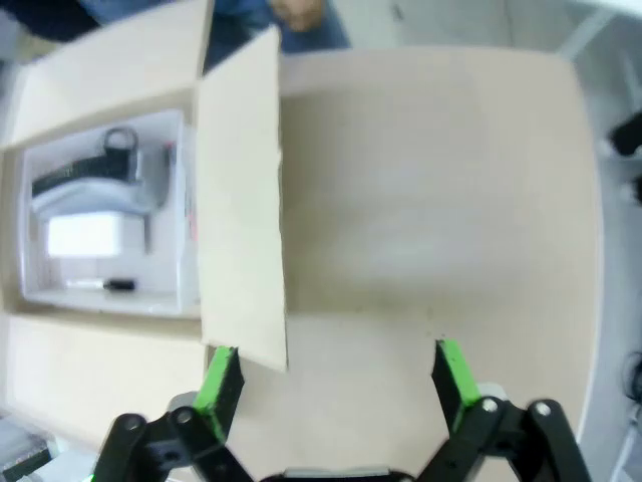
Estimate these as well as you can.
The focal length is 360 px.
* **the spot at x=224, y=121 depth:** 273 mm
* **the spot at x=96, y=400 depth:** 332 mm
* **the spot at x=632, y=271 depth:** 996 mm
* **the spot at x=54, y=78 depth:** 369 mm
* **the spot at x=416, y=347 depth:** 390 mm
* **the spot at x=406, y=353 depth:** 392 mm
